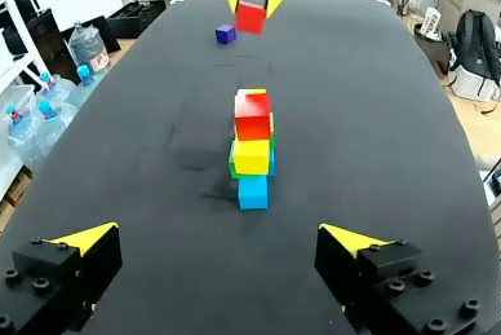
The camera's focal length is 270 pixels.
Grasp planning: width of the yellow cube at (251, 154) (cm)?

3.1 cm

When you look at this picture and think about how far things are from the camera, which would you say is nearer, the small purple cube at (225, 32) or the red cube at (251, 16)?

the red cube

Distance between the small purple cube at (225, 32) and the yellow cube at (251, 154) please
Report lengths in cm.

37.4 cm

